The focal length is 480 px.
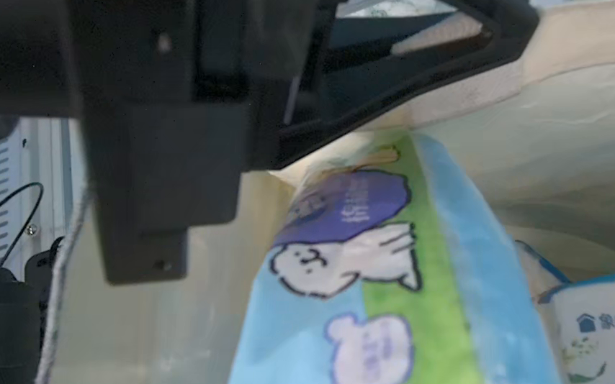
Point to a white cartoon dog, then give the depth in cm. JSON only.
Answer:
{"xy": [388, 374], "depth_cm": 6.4}

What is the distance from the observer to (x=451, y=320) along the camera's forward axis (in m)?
0.066

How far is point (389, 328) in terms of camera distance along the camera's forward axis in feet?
0.229

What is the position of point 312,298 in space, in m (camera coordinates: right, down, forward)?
(0.002, 0.016, 0.082)

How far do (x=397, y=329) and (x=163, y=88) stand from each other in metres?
0.045

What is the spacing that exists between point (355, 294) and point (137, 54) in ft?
0.147

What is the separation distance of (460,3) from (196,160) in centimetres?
7.1

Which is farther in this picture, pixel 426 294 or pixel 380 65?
pixel 380 65

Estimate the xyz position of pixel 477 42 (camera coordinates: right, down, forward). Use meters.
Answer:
(0.046, -0.038, 0.122)

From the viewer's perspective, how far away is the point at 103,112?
7.0 cm

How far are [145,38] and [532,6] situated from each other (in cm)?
9.9

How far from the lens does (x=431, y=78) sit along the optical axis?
0.126 m

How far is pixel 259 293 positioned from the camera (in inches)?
3.55

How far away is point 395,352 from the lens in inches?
2.61

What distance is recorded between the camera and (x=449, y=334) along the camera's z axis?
65mm

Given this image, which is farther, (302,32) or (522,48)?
(522,48)

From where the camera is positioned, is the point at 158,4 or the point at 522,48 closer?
the point at 158,4

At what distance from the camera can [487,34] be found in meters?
0.121
